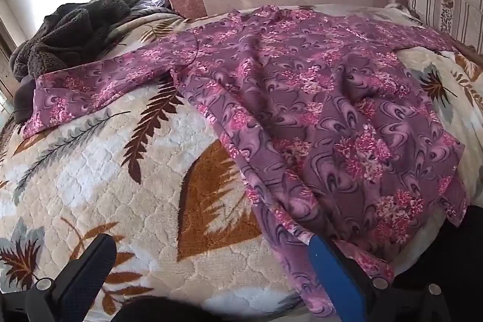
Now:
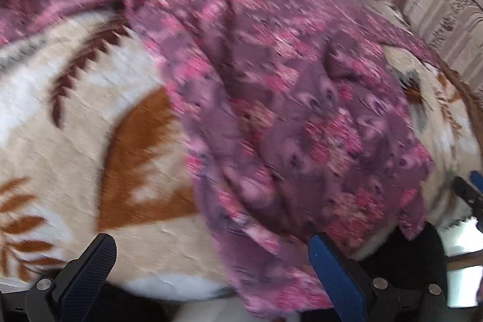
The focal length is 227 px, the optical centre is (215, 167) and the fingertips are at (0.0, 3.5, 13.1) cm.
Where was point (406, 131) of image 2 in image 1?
[429, 125]
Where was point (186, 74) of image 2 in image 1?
[234, 127]
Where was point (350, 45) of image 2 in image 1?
[362, 64]
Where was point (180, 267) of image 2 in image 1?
[250, 281]
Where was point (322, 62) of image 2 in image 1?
[339, 89]
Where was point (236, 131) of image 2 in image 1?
[280, 164]
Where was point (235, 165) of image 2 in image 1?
[283, 190]
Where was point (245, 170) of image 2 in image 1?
[291, 192]
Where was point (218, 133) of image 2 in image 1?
[266, 168]
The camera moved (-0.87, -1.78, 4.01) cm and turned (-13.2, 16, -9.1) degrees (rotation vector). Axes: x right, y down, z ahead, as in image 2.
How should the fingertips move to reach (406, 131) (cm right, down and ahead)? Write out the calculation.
Match in image 1: (429, 125)
Lens distortion: too large to triangulate
Depth by eye ≈ 17.9 cm
Right of the camera ≈ 20.8 cm
Down from the camera ≈ -4.0 cm
From the fingertips = (right, down, depth) − fingertips = (20.8, -4.0, 17.9) − (0.0, 3.5, 13.1) = (20.8, -7.5, 4.8) cm
Between the fingers? no
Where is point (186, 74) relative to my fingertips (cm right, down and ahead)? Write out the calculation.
Match in image 1: (234, 127)
Lens distortion: small
Without the rotation = (234, 127) rotated by (13.2, -16, 9.1) degrees = (180, 67)
Shift in y = 67 − 74 = -7 px, too small to triangulate
Depth by eye ≈ 16.2 cm
Right of the camera ≈ -2.2 cm
Down from the camera ≈ -7.2 cm
From the fingertips = (right, down, depth) − fingertips = (-2.2, -7.2, 16.2) − (0.0, 3.5, 13.1) = (-2.2, -10.7, 3.1) cm
Between the fingers? no
